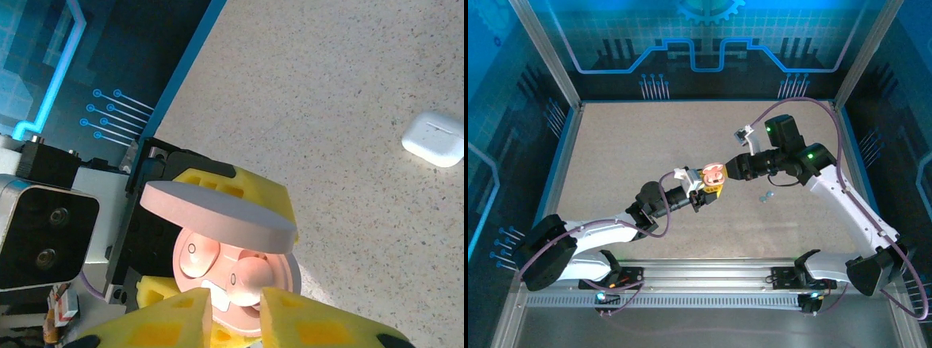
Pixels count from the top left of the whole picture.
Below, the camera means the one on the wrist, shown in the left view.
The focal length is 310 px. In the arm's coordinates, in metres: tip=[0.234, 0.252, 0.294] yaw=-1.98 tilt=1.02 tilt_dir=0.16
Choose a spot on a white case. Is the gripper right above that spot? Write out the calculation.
White case: at (439, 139)
Where the gripper would land: (433, 295)
Gap right in the picture ≈ 0.038 m
Gap up in the picture ≈ 0.143 m
Picture right, in the arm's axes = (cos(yaw), sin(yaw)) = (cos(-1.98), sin(-1.98)) = (-0.398, -0.917)
Picture up, in the arm's axes = (-sin(yaw), cos(yaw)) = (0.917, -0.398)
Move = gap right · picture right + gap up · picture up = 0.038 · (-0.398, -0.917) + 0.143 · (0.917, -0.398) = (0.116, -0.092) m
Goal = tip + move = (0.234, 0.252) + (0.116, -0.092) = (0.350, 0.160) m
Distance to move = √(0.116² + (-0.092)²) = 0.148 m
Lined up (within 0.02 m)? 0.148 ≥ 0.02, so no
